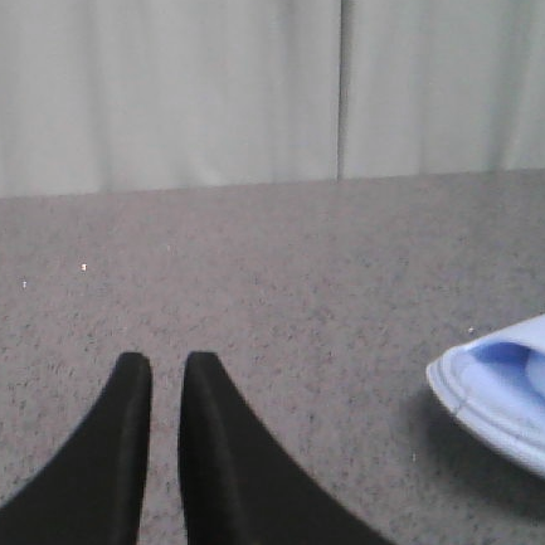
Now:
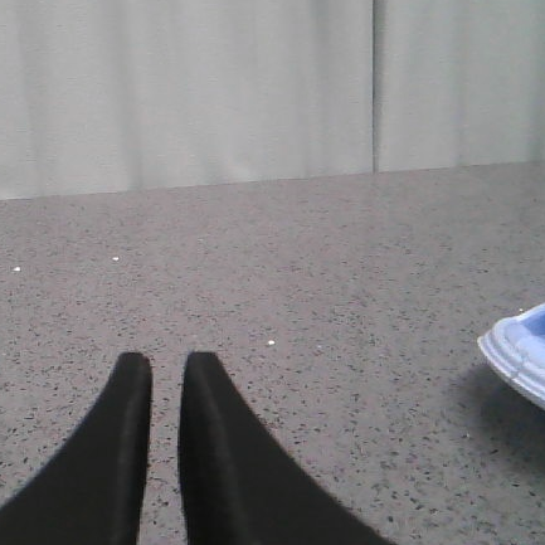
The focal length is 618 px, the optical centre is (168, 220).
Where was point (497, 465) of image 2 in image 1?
[440, 486]
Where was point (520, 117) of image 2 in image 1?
[479, 129]
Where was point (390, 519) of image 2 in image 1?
hidden
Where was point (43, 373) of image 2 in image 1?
[9, 390]
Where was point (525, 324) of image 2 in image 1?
[471, 352]
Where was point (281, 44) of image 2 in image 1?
[251, 52]
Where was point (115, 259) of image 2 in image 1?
[83, 267]
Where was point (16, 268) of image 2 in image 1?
out of view
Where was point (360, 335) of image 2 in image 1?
[318, 353]
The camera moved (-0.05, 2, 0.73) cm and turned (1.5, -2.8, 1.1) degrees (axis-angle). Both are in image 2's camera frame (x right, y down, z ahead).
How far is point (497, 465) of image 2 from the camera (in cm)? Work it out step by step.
In image 1: (440, 486)
Lens distortion: small
Corrected for the turn = (440, 486) rotated by (-1.5, 2.8, -1.1) degrees = (486, 506)
Shift in y = 506 - 465 = 41 px
Pixels from centre = 506 - 220 = 286 px
Depth = (focal length * move down - pixels from centre * move ahead) / shift = (618 * 2 - 286 * 0.73) / 41 = (1236 - 208.78) / 41 = 1027.22 / 41 = 25.1 cm
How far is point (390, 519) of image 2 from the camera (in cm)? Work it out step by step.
In image 1: hidden, so can't triangulate
Estimated depth: about 22.0 cm
